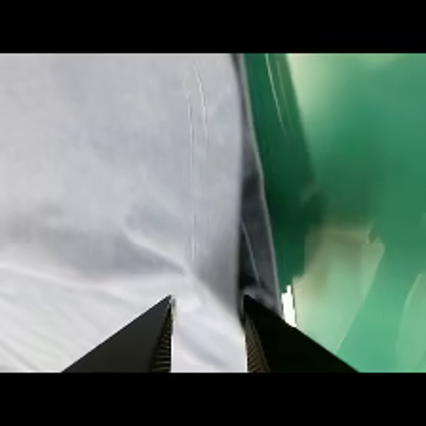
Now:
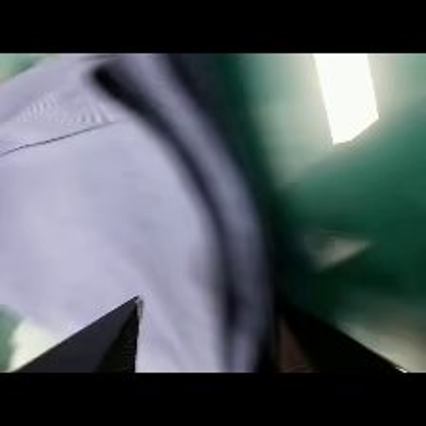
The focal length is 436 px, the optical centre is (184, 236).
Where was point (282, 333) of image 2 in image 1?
on the gripper
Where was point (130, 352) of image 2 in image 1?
on the gripper
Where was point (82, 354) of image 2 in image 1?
on the gripper
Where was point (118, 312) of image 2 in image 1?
on the gripper
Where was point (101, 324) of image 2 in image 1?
on the gripper
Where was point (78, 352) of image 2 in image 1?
on the gripper
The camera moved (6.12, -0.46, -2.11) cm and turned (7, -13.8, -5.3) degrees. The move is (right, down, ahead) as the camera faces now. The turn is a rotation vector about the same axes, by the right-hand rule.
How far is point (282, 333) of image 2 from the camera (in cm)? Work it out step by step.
In image 1: it moves with the camera, so can't triangulate
Estimated depth ≈ 17.9 cm
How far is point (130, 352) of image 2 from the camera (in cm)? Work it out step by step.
In image 1: it moves with the camera, so can't triangulate
Estimated depth ≈ 17.8 cm
